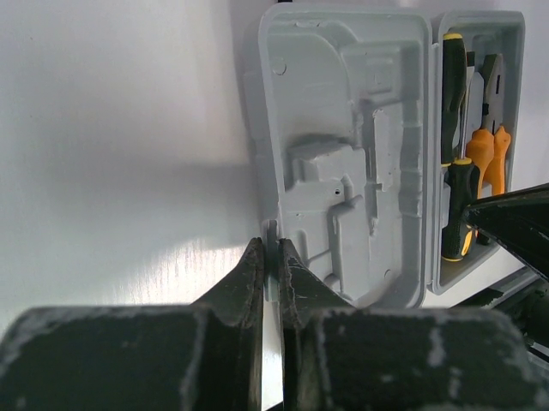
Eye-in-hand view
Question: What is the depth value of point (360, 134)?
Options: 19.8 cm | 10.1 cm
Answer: 19.8 cm

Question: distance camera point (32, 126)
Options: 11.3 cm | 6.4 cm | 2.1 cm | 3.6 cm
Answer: 11.3 cm

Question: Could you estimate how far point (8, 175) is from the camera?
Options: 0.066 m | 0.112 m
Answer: 0.112 m

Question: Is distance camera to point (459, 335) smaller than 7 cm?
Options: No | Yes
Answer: Yes

